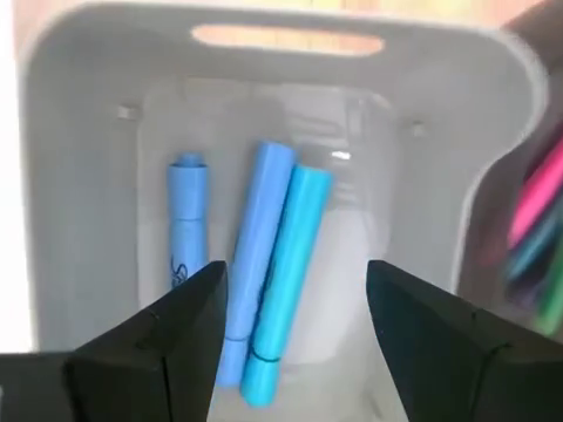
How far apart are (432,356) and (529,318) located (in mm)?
162

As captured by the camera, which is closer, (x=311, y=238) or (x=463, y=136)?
(x=463, y=136)

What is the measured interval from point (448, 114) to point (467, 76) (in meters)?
0.031

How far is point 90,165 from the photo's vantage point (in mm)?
129

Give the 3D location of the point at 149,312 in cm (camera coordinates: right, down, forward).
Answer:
(-2.5, 2.0, 7.2)

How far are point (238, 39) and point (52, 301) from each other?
9.7cm

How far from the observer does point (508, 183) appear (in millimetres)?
188

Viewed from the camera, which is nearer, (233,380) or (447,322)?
(447,322)

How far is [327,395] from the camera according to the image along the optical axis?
0.205 metres

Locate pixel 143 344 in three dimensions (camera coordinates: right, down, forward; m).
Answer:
(-0.022, 0.021, 0.060)

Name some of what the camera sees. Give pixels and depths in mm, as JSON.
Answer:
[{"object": "white tray", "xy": [75, 152], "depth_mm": 118}]

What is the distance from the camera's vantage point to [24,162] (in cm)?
9.3

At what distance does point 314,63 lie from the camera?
14.8cm

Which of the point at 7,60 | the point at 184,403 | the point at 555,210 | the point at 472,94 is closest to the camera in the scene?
the point at 184,403

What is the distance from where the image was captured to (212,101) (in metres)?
0.167

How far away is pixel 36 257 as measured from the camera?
0.326ft

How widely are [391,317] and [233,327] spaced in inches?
3.94

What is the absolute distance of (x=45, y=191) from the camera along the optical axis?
10.2 centimetres
